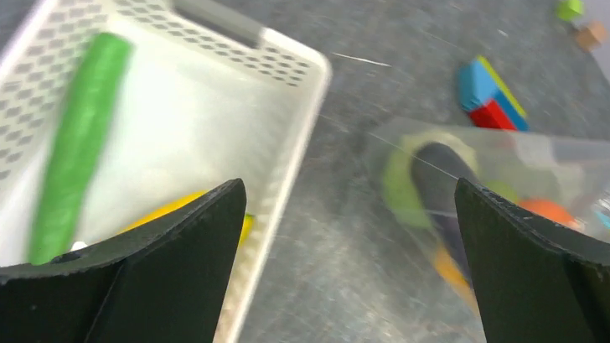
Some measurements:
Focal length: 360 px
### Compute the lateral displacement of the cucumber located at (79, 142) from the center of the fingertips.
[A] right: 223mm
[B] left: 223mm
B

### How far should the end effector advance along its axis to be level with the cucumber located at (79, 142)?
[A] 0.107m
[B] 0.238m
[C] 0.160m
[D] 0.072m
A

